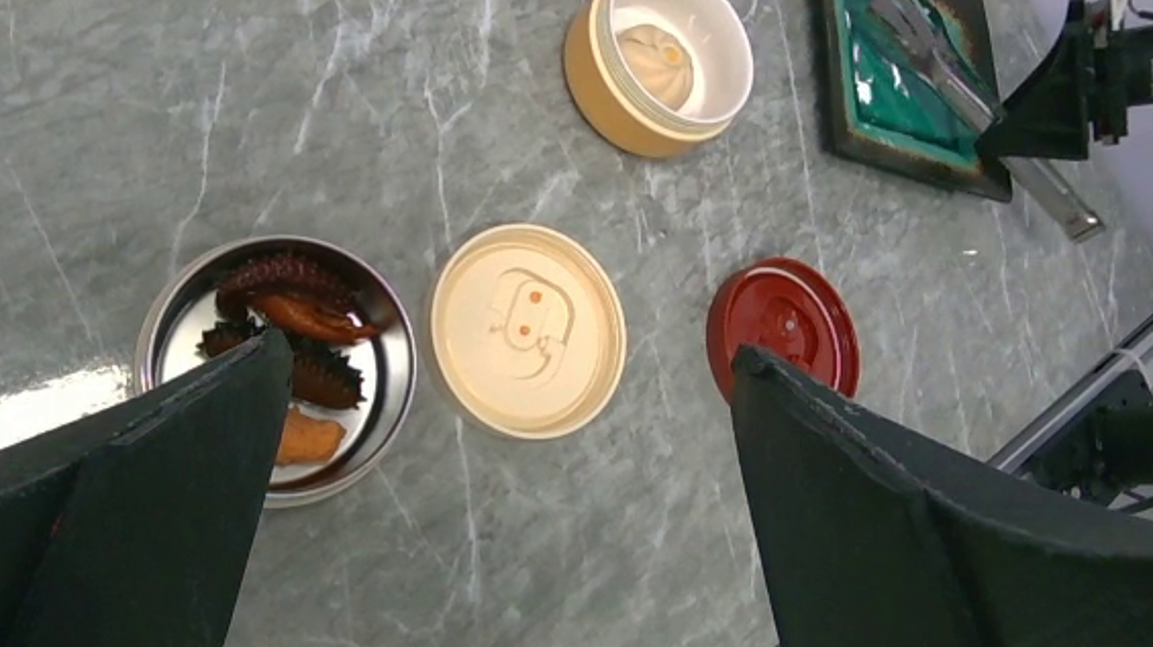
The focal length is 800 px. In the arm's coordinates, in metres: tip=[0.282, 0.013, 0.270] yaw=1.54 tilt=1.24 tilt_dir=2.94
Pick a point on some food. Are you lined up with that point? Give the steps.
Food: at (309, 441)
Going straight down, the gripper lands at: (279, 458)
Gap right in the picture ≈ 0.007 m
Gap up in the picture ≈ 0.005 m
Picture right, in the arm's axes = (cos(yaw), sin(yaw)) = (cos(1.54), sin(1.54)) = (0.031, 1.000)
Picture up, in the arm's axes = (-sin(yaw), cos(yaw)) = (-1.000, 0.031)
Move = gap right * picture right + gap up * picture up = 0.007 * (0.031, 1.000) + 0.005 * (-1.000, 0.031) = (-0.005, 0.007) m
Goal = tip + move = (0.282, 0.013) + (-0.005, 0.007) = (0.277, 0.020) m
Distance to move = sqrt((-0.005)^2 + 0.007^2) = 0.009 m
Lined up (within 0.02 m)? 0.009 < 0.02, so yes
